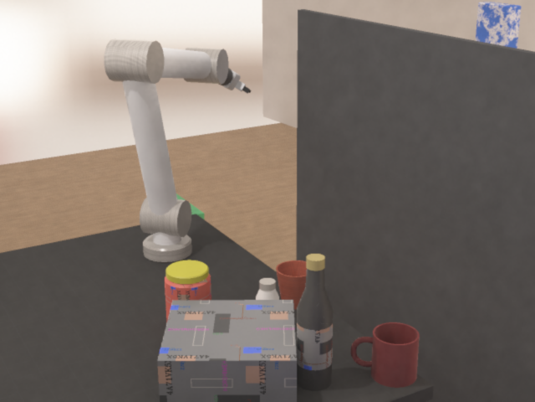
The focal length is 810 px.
> Tell which is farther away: the box at 229,352 or the cup at 292,280.
The cup
> What's the straight distance from the box at 229,352 over to the spot at 267,299? Give it in m.
0.22 meters
> how far away is the mug at 389,357 from the camera in this shot
Give it in m.
1.34 meters
> The bottle at 314,329 is how far from the camera? Give it in m.
1.31 meters
> Quick check: how far is the bottle at 314,329 from the spot at 206,278? Give it in m.
0.29 meters
